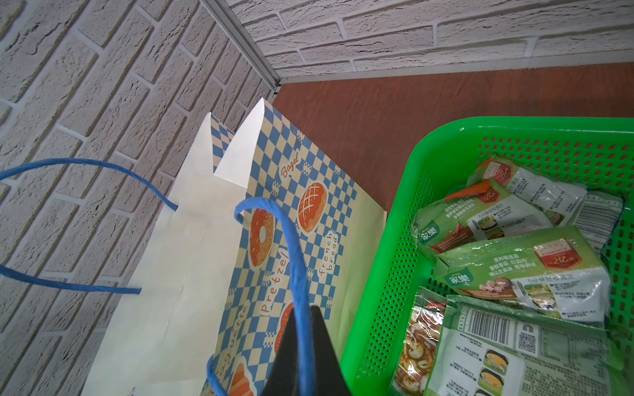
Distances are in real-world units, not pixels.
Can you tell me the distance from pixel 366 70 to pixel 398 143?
21.9cm

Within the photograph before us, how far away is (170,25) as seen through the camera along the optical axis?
502 mm

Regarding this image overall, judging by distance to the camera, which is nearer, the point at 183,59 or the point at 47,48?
the point at 47,48

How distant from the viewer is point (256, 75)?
693mm

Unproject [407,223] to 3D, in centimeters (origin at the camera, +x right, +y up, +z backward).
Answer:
(12.4, -3.2, -27.1)

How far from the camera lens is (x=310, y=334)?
76mm

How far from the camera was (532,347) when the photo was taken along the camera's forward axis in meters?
0.200

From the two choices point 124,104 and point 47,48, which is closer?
point 47,48

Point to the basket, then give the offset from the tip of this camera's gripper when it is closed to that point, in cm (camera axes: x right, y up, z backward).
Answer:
(394, 274), offset (10.4, -3.8, -16.8)

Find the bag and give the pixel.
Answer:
(274, 239)

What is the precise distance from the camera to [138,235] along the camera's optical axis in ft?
1.783

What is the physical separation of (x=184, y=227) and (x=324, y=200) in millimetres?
161

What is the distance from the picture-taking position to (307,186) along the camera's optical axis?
0.732 ft

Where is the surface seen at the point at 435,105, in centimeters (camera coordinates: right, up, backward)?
(23.1, 15.0, -39.9)

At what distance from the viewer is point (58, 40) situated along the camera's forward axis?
0.387 meters

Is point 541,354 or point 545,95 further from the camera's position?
point 545,95

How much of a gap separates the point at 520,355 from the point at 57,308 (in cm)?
76.1

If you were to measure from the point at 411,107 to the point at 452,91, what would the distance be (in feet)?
0.219

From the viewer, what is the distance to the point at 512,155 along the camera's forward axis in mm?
260
